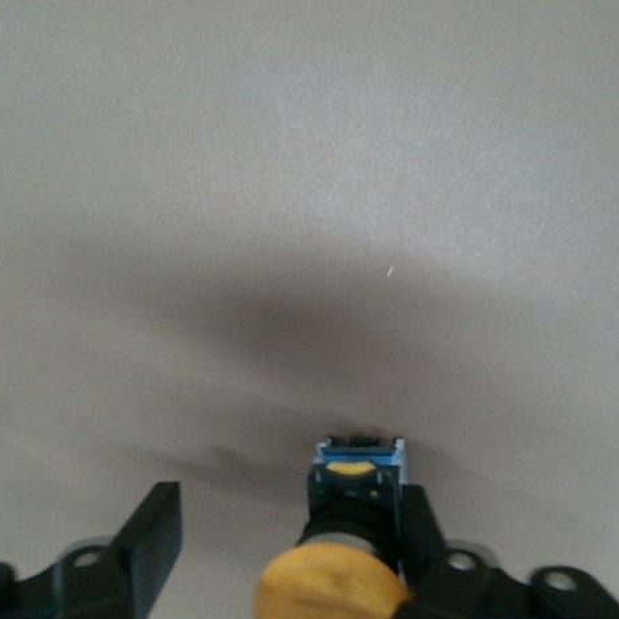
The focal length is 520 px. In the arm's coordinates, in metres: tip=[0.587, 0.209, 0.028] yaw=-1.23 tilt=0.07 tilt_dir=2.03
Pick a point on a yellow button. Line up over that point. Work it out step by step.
Yellow button: pixel (346, 550)
Spot straight below the gripper: (292, 509)
Error right in the picture ≈ 0.018 m
Error up in the picture ≈ 0.004 m
Picture right, in the arm's axes = (cos(yaw), sin(yaw)) = (cos(-1.23), sin(-1.23)) = (0.334, -0.942)
Picture up, in the arm's axes = (-sin(yaw), cos(yaw)) = (0.942, 0.334)
Move = error right * picture right + error up * picture up = 0.018 * (0.334, -0.942) + 0.004 * (0.942, 0.334) = (0.010, -0.016) m
New position = tip + move = (0.587, 0.209) + (0.010, -0.016) = (0.597, 0.193) m
Length of the move = sqrt(0.010^2 + (-0.016)^2) = 0.019 m
Lined up already (within 0.02 m)? 0.019 < 0.02, so yes
